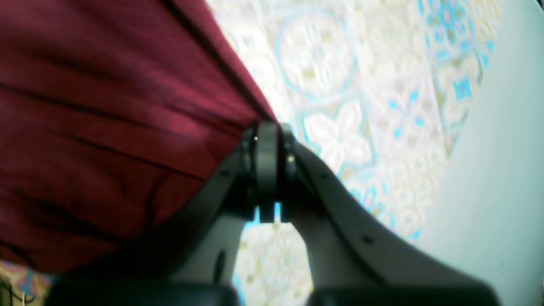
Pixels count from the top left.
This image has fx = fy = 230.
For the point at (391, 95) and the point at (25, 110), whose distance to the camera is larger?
The point at (391, 95)
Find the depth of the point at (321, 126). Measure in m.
0.226 meters
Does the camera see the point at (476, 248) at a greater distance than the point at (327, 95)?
Yes
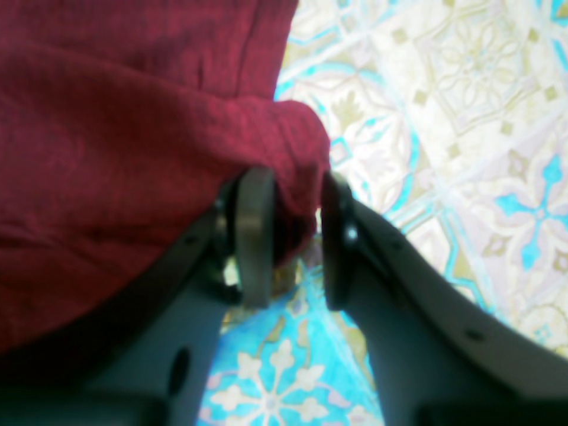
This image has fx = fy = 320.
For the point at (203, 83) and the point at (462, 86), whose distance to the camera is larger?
The point at (462, 86)
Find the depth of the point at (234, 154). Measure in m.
0.139 meters
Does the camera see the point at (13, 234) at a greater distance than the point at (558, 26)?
No
